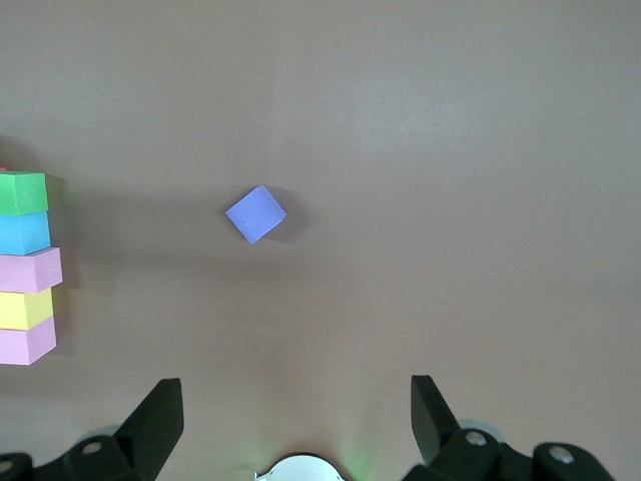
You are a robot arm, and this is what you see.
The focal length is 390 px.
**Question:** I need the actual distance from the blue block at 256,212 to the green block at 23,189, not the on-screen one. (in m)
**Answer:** 0.353

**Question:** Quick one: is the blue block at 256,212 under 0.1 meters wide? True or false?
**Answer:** true

